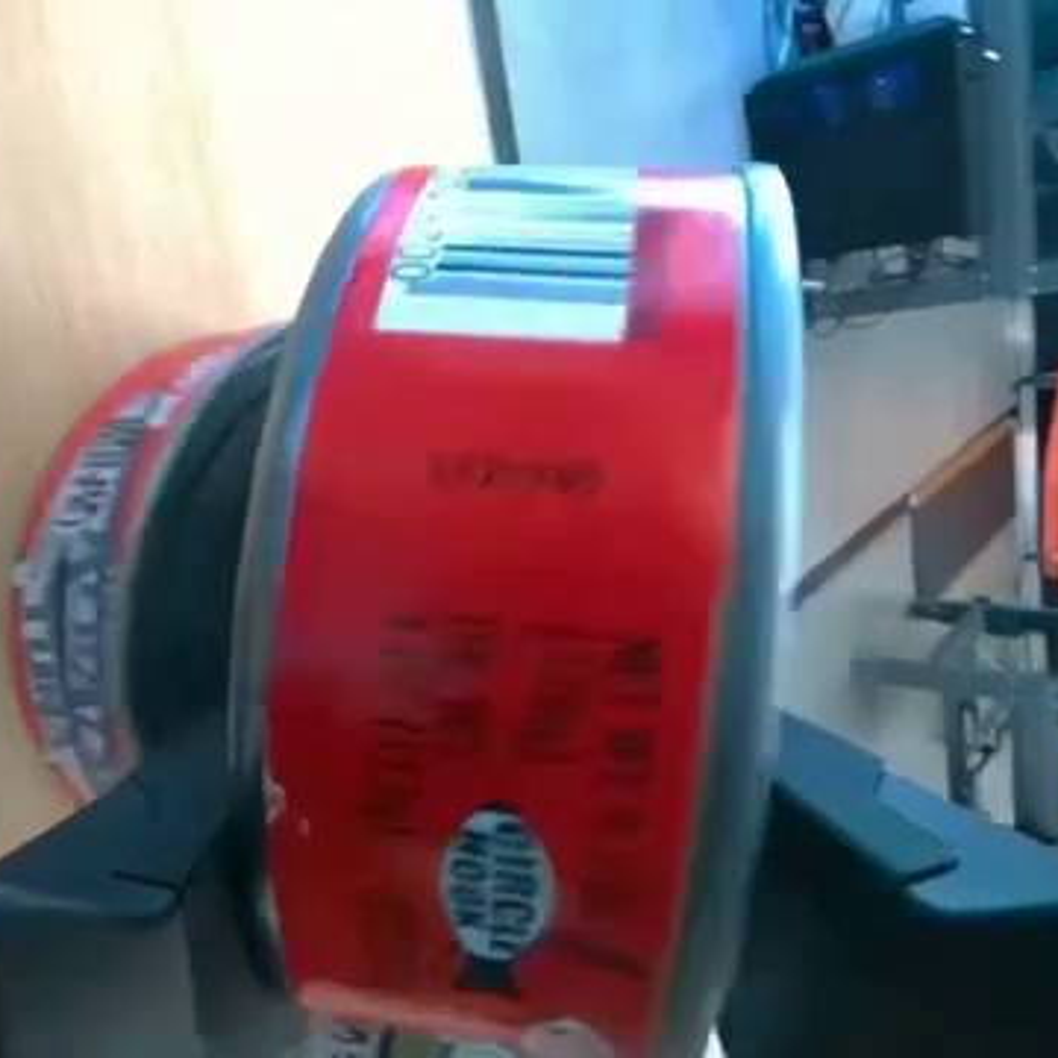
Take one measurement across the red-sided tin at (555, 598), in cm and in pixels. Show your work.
Actual size ≈ 3.9 cm
Edge pixels: (246, 569), (779, 619)
Size in the image = √((779 − 246)² + (619 − 569)²) = 535 px
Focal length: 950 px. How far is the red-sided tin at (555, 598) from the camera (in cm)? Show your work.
Distance = focal length × actual size / size in the image = 950 × 3.9 / 535 = 6.9 cm
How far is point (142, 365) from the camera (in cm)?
14.4
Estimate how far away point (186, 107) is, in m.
0.157
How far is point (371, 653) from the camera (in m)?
0.069
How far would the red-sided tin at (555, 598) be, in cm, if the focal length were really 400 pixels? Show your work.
Distance = focal length × actual size / size in the image = 400 × 3.9 / 535 = 2.9 cm
